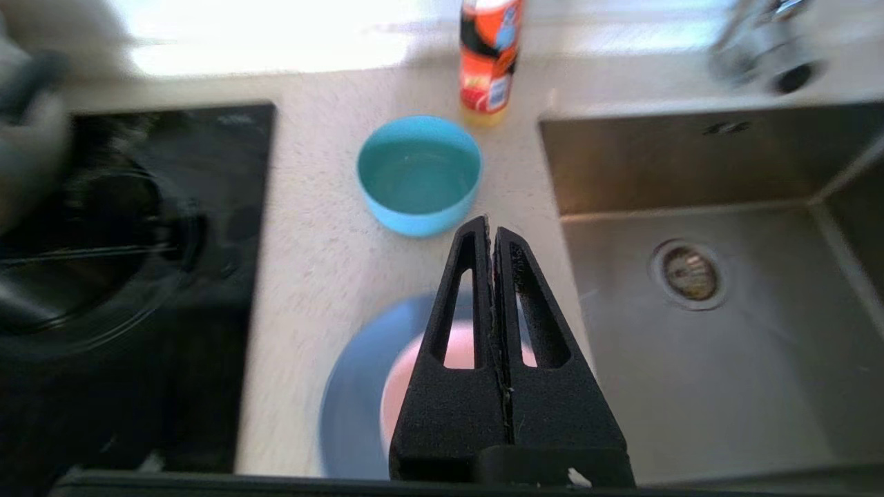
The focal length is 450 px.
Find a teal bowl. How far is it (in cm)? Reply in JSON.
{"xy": [419, 173], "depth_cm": 44.6}
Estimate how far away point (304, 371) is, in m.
0.35
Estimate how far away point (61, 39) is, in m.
0.48
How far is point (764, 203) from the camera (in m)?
0.70
